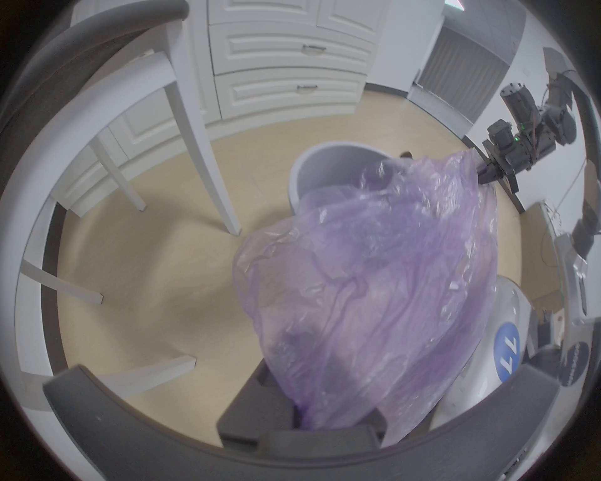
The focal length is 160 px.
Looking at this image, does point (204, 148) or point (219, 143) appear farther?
point (219, 143)

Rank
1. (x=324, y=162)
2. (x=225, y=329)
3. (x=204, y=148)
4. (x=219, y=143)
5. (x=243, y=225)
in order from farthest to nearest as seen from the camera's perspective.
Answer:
(x=219, y=143), (x=243, y=225), (x=225, y=329), (x=324, y=162), (x=204, y=148)

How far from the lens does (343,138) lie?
26.33 inches

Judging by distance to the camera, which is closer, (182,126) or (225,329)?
(182,126)

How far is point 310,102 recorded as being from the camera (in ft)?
2.128

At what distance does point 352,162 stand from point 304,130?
1.842 feet

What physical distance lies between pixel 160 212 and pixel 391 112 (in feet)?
5.503

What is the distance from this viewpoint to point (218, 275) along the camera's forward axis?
0.357 m

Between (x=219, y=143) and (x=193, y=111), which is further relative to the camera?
(x=219, y=143)

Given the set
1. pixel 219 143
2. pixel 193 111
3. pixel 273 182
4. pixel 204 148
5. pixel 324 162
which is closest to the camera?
pixel 193 111

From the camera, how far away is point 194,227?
401mm

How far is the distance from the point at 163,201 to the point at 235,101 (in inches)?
18.11

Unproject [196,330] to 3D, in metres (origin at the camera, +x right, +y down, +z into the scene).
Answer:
(-0.233, 0.202, 0.295)

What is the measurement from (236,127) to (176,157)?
285 mm

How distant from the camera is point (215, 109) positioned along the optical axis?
1.524 ft

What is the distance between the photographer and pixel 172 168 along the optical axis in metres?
0.492

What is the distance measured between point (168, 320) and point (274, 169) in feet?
1.770

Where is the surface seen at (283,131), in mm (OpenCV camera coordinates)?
(-76, -490, 643)

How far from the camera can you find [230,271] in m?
0.365

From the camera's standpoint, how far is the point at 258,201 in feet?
1.510

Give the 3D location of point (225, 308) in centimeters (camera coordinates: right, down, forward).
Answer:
(-16.9, 15.2, 32.7)

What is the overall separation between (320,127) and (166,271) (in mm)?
852

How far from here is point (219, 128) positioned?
1.798ft
